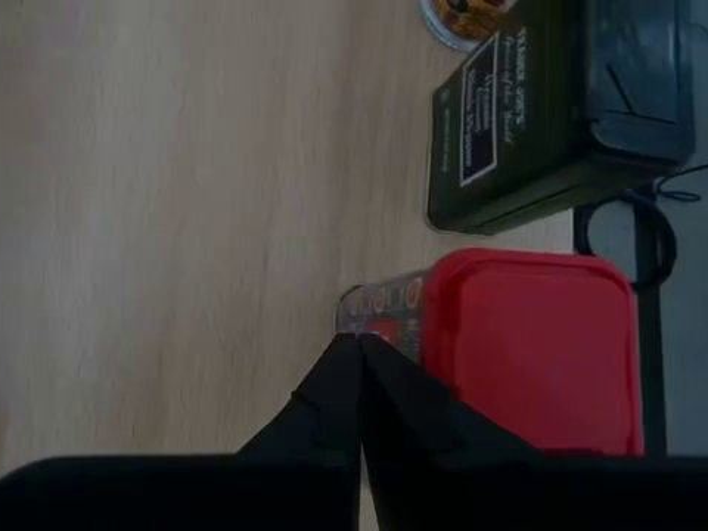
How much distance separates the camera from the spot at <481, 323>? Tell me briefly.
Answer:
Looks like 9.6 cm.
Quick one: depth of the spot at <269, 75>? Tell me briefly.
Answer:
17.6 cm from the camera.
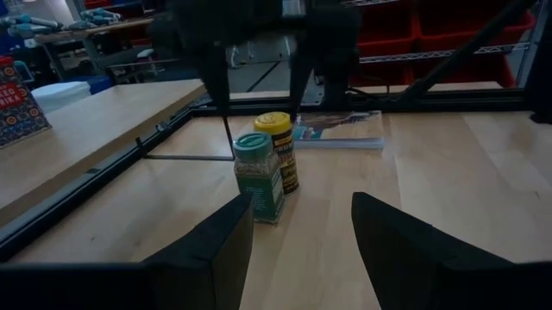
How much distance separates the camera from the spot at <478, 156>? Tell me briefly.
Answer:
Looks like 40.6 cm.
Quick one: depth of the spot at <135, 145>? Tell me briefly.
Answer:
57.2 cm from the camera.
